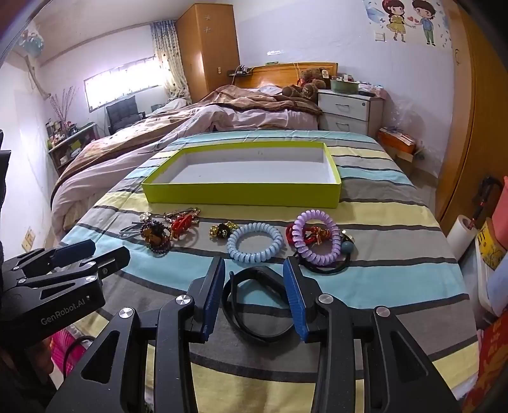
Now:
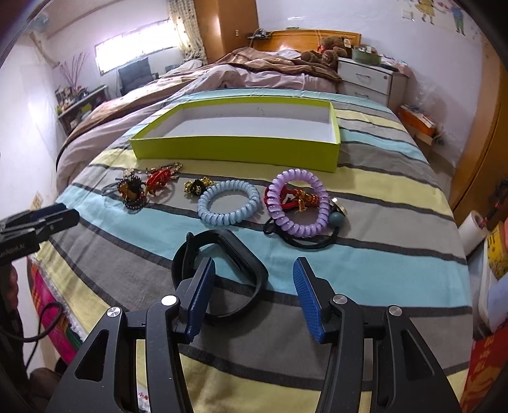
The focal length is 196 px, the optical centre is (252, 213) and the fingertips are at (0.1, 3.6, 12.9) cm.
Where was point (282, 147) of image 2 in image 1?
[293, 191]
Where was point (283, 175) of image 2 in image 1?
[302, 216]
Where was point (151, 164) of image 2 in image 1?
[167, 209]
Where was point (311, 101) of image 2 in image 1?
[305, 143]
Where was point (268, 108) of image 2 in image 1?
[267, 151]
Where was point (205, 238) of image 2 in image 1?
[243, 275]
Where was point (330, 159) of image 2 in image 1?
[333, 197]
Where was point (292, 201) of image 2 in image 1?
[310, 236]
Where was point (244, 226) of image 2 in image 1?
[273, 262]
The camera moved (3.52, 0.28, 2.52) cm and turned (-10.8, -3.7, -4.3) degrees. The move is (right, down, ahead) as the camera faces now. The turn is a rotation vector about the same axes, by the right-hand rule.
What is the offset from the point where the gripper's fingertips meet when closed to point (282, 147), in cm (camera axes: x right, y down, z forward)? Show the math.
In image 1: (293, 191)
Lens distortion: small
Corrected for the turn = (293, 191) rotated by (10.8, 3.7, 4.3) degrees = (311, 156)
Disparity in x = 311 − 282 = 29 px
Pixels from centre = 311 − 252 = 59 px
Depth = (focal length × move right − pixels from centre × move ahead) / disparity = (196 × 3.52 − 59 × 2.52) / 29 = (689.92 − 148.68) / 29 = 541.24 / 29 = 18.7 cm
Right of the camera ≈ 3.0 cm
Down from the camera ≈ -6.6 cm
From the fingertips = (right, down, depth) − fingertips = (3.0, -6.6, 18.7) − (0.1, 3.6, 12.9) = (2.9, -10.2, 5.8) cm
Between the fingers? no
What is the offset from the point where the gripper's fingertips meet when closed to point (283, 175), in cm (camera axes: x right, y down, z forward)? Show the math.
In image 1: (302, 216)
Lens distortion: small
Corrected for the turn = (302, 216) rotated by (10.8, 3.7, 4.3) degrees = (318, 183)
Disparity in x = 318 − 283 = 35 px
Pixels from centre = 318 − 252 = 66 px
Depth = (focal length × move right − pixels from centre × move ahead) / disparity = (196 × 3.52 − 66 × 2.52) / 35 = (689.92 − 166.32) / 35 = 523.6 / 35 = 15.0 cm
Right of the camera = (x − centre x) × depth / focal length = (283 − 252) × 15.0 / 196 = 2.4 cm
Down from the camera = (y − centre y) × depth / focal length = (175 − 213) × 15.0 / 196 = -2.9 cm
From the fingertips = (right, down, depth) − fingertips = (2.4, -2.9, 15.0) − (0.1, 3.6, 12.9) = (2.3, -6.5, 2.1) cm
Between the fingers? no
